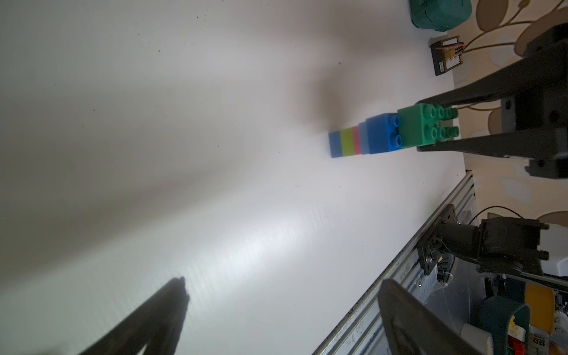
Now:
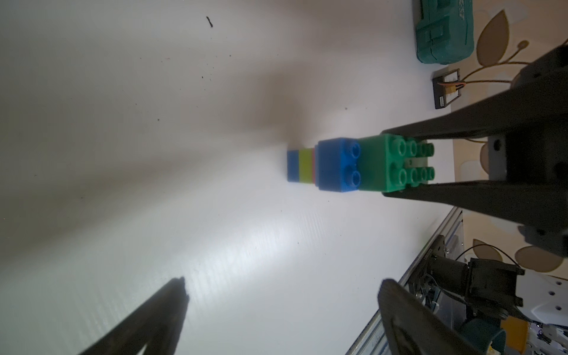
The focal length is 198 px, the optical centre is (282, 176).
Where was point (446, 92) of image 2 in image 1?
[446, 57]
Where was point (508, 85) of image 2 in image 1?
[512, 50]
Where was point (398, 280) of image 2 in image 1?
[405, 243]
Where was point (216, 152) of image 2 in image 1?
[213, 87]
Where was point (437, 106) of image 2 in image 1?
[437, 73]
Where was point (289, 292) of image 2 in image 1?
[290, 233]
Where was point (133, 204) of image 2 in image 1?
[138, 123]
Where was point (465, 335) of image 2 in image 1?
[484, 312]
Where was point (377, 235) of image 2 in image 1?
[379, 193]
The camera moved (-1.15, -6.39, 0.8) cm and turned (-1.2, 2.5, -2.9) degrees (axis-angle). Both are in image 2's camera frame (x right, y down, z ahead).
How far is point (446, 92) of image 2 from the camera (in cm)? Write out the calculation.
Same point in image 1: (446, 57)
Lens distortion: small, but non-square pixels can throw off triangulation
Estimated depth: about 45.4 cm
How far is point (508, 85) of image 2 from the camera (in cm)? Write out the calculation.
Same point in image 1: (512, 50)
Lens distortion: small, but non-square pixels can throw off triangulation
Estimated depth: about 49.1 cm
